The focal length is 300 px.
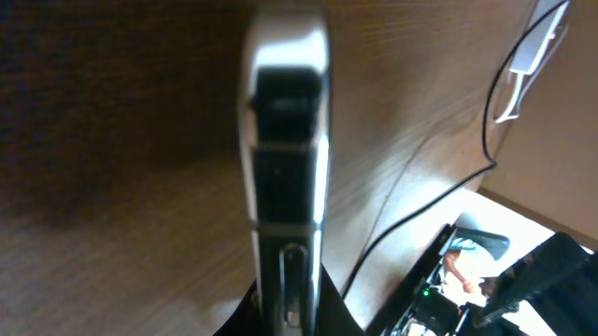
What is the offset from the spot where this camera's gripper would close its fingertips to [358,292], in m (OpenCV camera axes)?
(0.061, 0.093, 0.213)

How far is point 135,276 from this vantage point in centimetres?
9.4

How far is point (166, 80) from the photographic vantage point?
0.248ft

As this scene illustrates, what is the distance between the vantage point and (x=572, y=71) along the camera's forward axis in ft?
2.220

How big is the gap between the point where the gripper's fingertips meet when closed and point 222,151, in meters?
0.046

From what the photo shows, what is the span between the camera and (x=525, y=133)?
0.775 m

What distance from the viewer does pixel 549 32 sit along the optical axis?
38.7cm

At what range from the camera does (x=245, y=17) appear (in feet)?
0.278

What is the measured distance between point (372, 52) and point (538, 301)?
0.227 metres

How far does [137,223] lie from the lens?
0.284ft

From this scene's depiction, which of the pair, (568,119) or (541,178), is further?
(541,178)

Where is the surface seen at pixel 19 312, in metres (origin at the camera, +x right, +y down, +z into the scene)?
(-0.068, 0.035, 0.073)

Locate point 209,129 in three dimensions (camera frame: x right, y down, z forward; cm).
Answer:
(-2.7, -1.2, 9.2)

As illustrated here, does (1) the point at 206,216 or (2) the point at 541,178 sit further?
(2) the point at 541,178

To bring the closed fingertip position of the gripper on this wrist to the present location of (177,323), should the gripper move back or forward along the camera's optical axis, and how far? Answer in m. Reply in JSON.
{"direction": "forward", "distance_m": 0.023}

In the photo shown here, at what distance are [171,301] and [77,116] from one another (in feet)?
0.248

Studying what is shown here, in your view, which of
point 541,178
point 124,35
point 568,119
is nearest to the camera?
point 124,35

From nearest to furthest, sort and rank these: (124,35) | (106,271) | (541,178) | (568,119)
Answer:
(124,35) < (106,271) < (568,119) < (541,178)

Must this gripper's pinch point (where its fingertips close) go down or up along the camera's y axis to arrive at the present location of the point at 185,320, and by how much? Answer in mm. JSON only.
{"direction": "down", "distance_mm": 28}

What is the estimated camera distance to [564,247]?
0.647 feet

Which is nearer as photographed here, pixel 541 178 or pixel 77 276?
pixel 77 276

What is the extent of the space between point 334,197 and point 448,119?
183 millimetres

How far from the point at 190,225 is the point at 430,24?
173 mm

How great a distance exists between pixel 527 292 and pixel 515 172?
759 mm

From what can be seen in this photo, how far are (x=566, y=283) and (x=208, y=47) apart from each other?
27.7cm

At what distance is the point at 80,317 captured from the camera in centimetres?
8.5

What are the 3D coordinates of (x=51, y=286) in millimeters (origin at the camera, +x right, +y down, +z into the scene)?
(-63, 30, 76)
